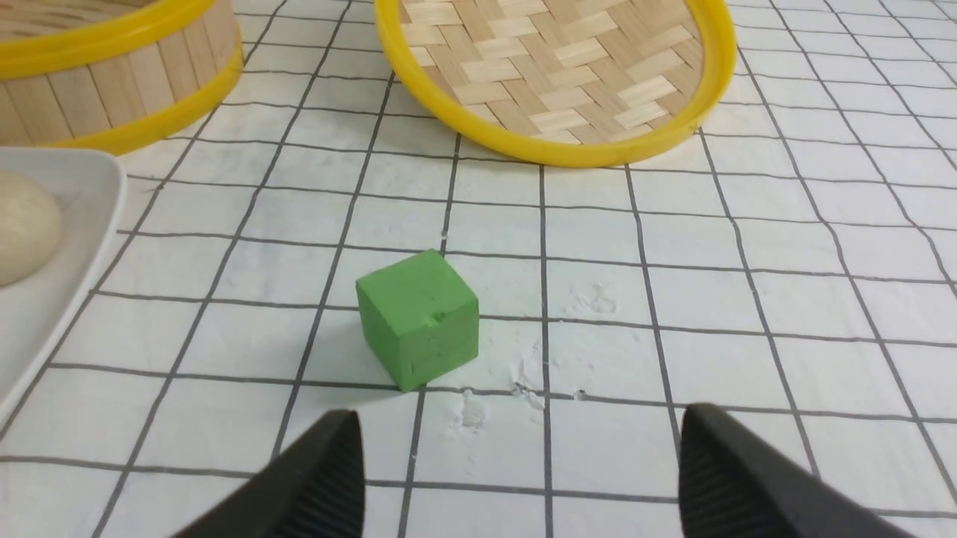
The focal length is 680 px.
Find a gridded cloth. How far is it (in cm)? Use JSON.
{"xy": [722, 273], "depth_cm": 31.8}
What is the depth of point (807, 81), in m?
0.463
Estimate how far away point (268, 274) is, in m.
0.305
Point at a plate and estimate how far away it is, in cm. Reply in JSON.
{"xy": [81, 174], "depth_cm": 32.0}
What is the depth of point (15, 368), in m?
0.253
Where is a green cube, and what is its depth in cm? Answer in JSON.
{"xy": [416, 297], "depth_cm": 24.9}
